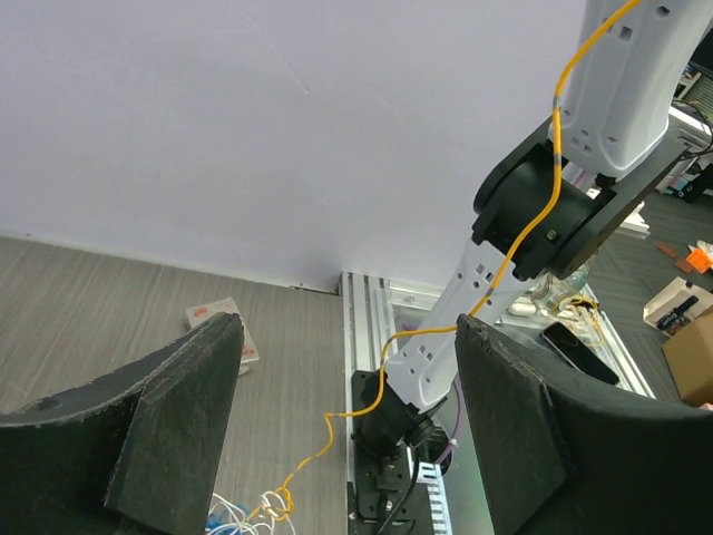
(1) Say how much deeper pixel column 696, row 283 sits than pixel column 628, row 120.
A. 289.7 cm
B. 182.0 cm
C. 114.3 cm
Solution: A
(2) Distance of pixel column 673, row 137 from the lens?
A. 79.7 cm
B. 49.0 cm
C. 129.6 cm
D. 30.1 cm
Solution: D
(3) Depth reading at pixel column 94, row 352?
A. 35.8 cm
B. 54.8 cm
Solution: B
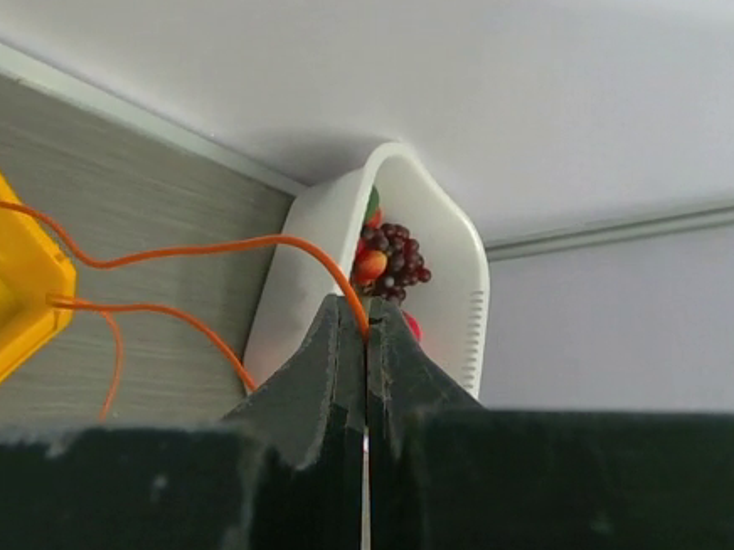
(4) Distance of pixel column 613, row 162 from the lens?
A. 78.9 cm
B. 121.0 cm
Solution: A
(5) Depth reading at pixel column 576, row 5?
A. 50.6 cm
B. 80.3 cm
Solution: A
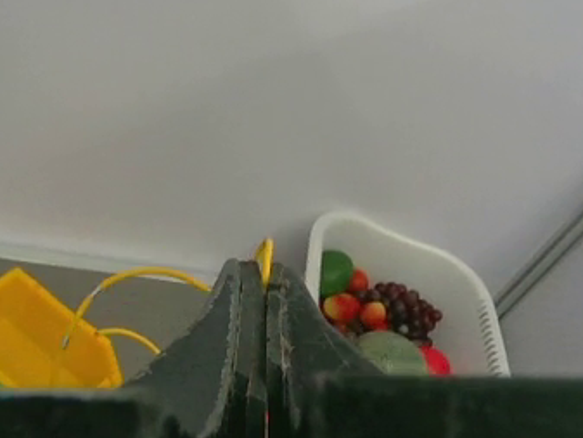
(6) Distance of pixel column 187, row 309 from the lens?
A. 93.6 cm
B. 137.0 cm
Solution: A
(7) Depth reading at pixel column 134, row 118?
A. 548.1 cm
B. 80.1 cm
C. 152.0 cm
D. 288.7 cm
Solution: B
